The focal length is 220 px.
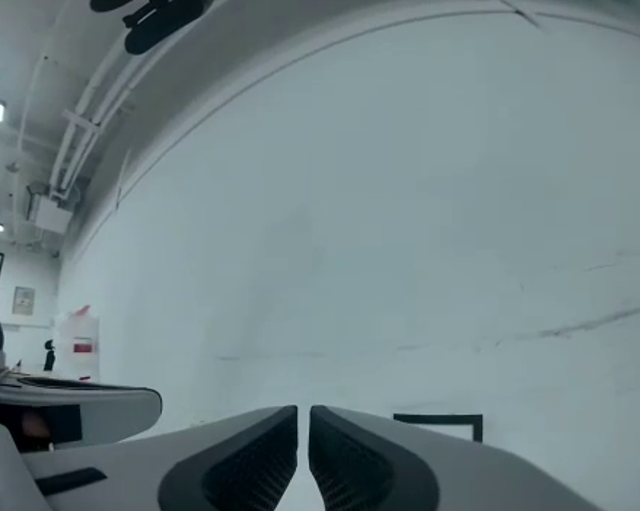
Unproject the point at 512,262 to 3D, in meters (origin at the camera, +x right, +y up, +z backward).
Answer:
(0.349, 0.000, -0.334)

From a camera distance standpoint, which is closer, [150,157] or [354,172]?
[354,172]

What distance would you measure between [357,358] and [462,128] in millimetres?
562

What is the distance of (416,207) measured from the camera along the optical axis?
1.432ft

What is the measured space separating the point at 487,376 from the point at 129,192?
6.162 feet

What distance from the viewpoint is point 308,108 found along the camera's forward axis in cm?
65.8

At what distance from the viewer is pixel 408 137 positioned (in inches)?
19.35

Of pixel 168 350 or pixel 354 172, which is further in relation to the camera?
pixel 168 350

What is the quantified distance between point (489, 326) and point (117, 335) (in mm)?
1428

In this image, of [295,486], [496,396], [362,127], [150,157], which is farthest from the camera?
[150,157]

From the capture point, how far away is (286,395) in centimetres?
41.6

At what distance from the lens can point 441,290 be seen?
37.2 cm

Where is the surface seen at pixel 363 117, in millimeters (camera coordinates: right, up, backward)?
(118, 375, -562)

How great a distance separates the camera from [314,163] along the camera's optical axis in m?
0.58

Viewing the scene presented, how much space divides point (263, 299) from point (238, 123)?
2.356ft

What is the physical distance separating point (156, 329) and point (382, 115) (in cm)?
99.9

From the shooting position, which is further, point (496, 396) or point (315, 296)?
point (315, 296)

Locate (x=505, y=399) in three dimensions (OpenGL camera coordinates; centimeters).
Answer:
(32.4, -23.0, -26.4)

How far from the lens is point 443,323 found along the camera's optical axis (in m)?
0.35

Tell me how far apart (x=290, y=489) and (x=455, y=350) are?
1.485ft

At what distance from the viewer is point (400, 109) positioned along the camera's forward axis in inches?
20.66

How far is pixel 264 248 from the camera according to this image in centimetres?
55.9

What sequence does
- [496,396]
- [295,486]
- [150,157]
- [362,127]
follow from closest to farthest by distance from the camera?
[496,396], [295,486], [362,127], [150,157]
